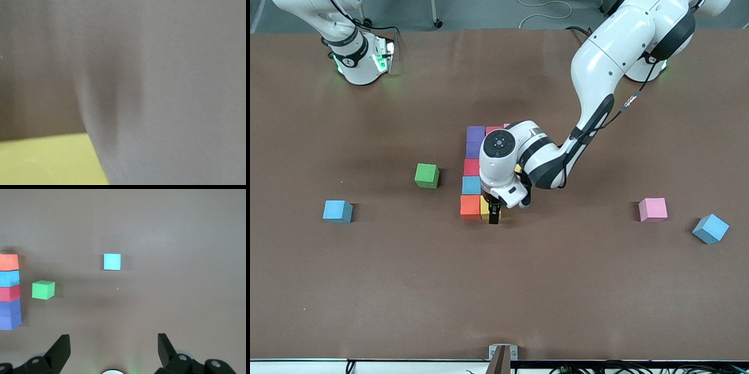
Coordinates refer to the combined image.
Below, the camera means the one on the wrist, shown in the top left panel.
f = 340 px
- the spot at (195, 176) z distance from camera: 21.5cm
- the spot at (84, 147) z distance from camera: 17.0cm
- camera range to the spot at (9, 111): 17.8cm
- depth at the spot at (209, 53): 20.0cm
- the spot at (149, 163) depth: 20.6cm
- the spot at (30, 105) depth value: 18.0cm
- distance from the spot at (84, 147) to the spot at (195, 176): 8.2cm
